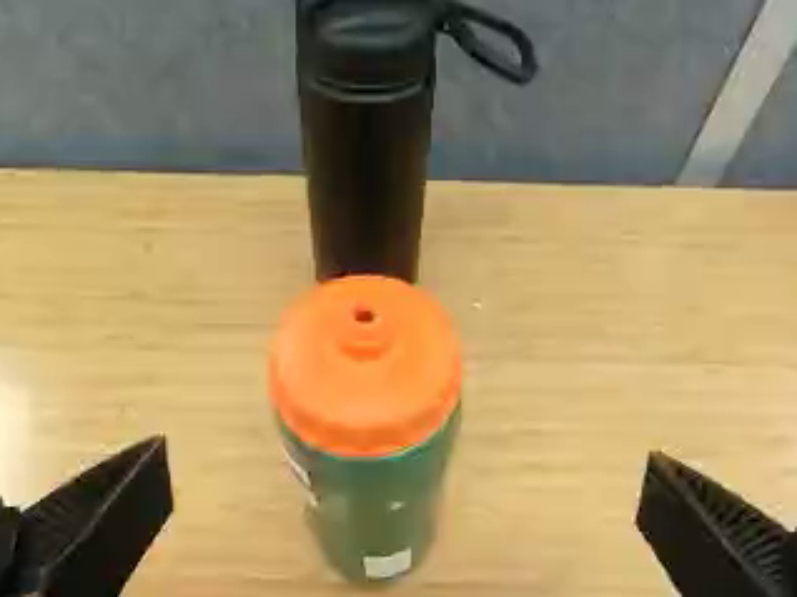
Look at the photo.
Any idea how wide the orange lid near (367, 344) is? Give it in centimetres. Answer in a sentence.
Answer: In reality, the orange lid near (367, 344) is 6.5 cm wide.
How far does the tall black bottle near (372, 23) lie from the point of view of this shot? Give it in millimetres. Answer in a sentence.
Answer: In camera coordinates, the tall black bottle near (372, 23) has a depth of 264 mm.
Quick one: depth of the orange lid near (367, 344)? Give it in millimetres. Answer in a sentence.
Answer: Measured from the camera, the orange lid near (367, 344) is 194 mm away.
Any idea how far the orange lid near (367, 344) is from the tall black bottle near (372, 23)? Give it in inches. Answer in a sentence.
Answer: The estimated distance from the tall black bottle near (372, 23) to the orange lid near (367, 344) is 6.1 in.
